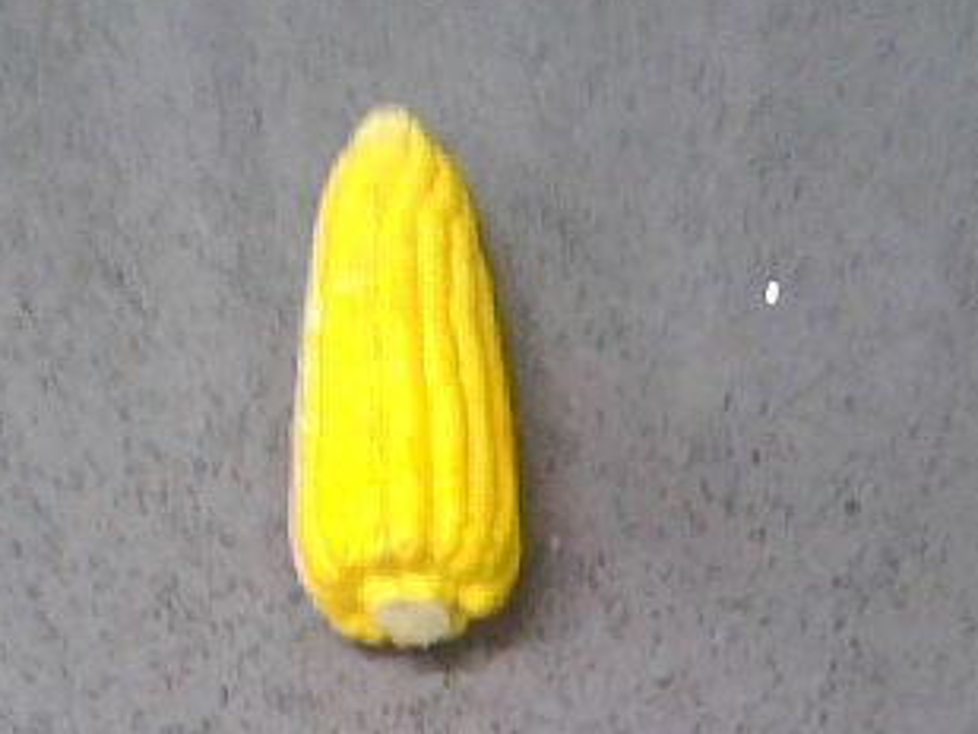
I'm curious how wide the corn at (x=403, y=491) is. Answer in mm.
Close to 48 millimeters.

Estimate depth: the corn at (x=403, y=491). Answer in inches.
I'd say 13.0 inches.

